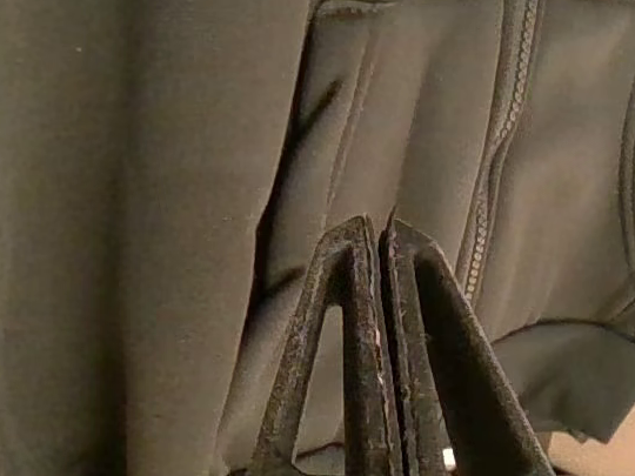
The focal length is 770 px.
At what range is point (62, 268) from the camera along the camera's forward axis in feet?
0.584

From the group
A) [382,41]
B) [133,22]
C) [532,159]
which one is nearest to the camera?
[133,22]

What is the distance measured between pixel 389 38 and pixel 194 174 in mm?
84

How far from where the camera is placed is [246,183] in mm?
177

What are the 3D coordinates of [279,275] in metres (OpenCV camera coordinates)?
(-0.012, 0.011, 0.215)

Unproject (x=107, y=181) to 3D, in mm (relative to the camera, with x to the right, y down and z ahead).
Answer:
(-48, -13, 174)

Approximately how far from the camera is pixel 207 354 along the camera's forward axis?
18.3 centimetres

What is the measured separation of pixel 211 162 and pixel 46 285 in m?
0.048

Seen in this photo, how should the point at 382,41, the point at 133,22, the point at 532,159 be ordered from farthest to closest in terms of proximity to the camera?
the point at 532,159 > the point at 382,41 > the point at 133,22

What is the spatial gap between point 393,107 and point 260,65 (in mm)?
77

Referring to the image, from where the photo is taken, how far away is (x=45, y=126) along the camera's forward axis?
163 mm

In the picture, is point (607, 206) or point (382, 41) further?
point (607, 206)

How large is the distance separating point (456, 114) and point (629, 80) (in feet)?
0.386

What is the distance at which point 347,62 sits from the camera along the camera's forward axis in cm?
21.6

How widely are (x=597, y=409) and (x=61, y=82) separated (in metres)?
0.335

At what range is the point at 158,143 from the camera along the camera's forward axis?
0.169 m

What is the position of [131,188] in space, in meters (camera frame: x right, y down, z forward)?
(-0.043, -0.011, 0.172)

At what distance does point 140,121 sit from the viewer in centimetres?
16.8

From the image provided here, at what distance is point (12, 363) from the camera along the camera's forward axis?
0.594 ft

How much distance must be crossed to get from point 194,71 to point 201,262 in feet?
0.140

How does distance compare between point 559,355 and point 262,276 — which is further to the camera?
point 559,355

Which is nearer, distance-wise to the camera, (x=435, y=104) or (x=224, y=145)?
(x=224, y=145)

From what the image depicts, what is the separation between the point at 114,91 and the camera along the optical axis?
168 millimetres
